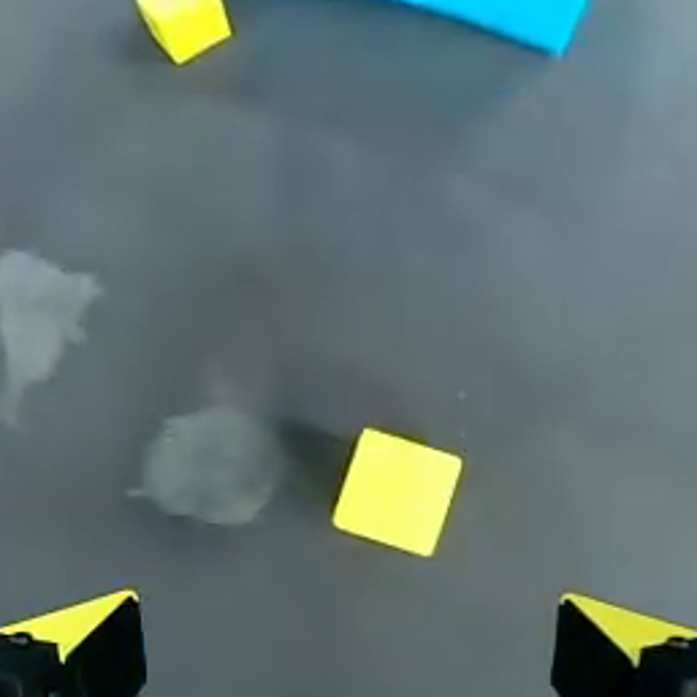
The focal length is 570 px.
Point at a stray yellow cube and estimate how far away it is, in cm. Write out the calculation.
Pixel: (394, 497)
Edges: (348, 476), (448, 509)
Size in the image = sqrt((448 - 348)^2 + (509 - 476)^2) = 105 px
Actual size: about 3.0 cm
Depth = focal length * actual size / size in the image = 570 * 3.0 / 105 = 16.3 cm
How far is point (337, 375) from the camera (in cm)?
19.9
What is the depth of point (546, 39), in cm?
21.0
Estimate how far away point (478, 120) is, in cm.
21.5
